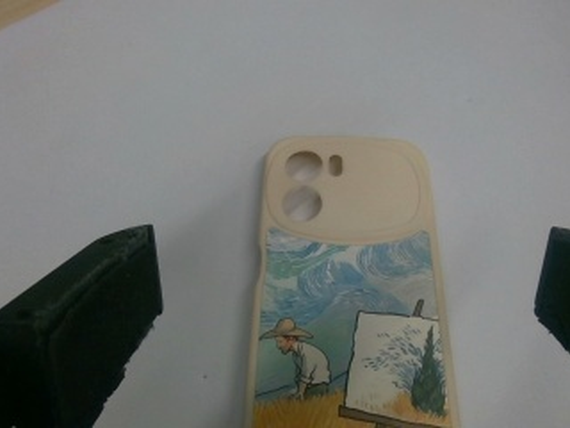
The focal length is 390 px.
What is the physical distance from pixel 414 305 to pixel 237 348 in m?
0.079

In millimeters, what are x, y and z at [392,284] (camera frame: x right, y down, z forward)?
(48, 32, 170)

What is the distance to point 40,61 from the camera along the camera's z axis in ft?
0.819

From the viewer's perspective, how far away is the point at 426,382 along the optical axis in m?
0.150

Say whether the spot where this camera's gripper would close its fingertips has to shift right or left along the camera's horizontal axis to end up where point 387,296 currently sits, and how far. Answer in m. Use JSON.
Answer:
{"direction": "right", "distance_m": 0.027}

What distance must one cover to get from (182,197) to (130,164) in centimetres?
3.6

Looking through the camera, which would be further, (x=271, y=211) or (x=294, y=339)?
(x=271, y=211)

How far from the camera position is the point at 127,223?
198 mm

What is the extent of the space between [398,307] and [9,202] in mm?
199

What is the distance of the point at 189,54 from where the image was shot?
248 millimetres

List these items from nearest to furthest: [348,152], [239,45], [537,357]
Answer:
[537,357], [348,152], [239,45]

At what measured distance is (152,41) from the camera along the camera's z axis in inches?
10.00

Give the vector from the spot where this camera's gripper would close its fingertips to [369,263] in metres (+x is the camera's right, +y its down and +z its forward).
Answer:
(0.021, 0.015, 0.063)

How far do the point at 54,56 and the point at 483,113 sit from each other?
265mm

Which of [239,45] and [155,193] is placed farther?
[239,45]

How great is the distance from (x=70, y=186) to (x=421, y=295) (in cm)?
18.4

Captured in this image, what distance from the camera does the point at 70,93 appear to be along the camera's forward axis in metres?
0.237

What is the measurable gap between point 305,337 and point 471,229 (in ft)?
0.328

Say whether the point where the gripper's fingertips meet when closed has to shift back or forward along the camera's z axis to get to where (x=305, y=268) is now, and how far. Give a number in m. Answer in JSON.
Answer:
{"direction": "forward", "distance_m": 0.062}

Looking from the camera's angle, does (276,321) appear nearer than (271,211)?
Yes

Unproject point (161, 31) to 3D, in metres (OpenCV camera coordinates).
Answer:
(-0.080, -0.119, 0.258)

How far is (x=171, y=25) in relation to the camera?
25.9 cm

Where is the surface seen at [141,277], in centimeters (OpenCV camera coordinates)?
(-2.9, 1.3, 8.2)

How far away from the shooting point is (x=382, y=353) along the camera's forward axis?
0.515 ft

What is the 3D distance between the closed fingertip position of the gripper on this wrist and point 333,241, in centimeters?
6.8

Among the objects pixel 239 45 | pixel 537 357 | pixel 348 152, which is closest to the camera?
pixel 537 357

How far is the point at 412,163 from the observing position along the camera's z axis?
19.5cm
